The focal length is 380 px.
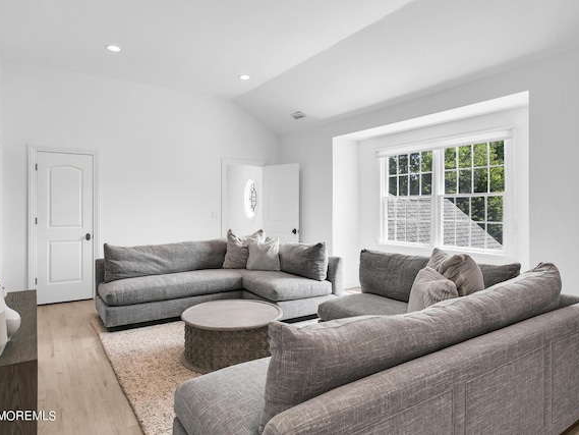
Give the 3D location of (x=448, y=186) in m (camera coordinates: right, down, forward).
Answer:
(1.96, -0.38, 4.77)

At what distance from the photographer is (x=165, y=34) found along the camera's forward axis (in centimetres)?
380

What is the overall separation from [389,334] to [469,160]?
150 inches

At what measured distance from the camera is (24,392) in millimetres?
1507

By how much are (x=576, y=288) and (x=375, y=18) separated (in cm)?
288

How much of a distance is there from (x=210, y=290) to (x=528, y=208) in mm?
3251

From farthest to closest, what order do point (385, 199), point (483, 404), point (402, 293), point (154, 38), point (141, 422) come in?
point (385, 199), point (154, 38), point (402, 293), point (141, 422), point (483, 404)

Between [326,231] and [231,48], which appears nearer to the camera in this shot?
[231,48]

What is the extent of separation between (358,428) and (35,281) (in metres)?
4.87

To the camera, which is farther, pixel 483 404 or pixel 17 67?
pixel 17 67

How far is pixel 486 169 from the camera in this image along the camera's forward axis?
171 inches

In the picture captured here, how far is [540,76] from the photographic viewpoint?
3371mm

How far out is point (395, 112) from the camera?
4675 millimetres

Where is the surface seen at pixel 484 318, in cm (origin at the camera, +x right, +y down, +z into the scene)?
(79, 41, 157)

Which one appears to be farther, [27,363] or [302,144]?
[302,144]

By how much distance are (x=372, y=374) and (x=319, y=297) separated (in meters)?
2.78

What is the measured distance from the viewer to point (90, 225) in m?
4.99

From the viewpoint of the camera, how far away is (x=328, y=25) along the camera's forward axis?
142 inches

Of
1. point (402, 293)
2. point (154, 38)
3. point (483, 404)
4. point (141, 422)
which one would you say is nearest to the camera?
point (483, 404)

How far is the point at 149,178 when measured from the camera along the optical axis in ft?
17.9

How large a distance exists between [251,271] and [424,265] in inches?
81.7

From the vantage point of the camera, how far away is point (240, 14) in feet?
11.2

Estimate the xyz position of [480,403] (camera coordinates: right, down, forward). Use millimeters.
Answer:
(684, 667, 1385)
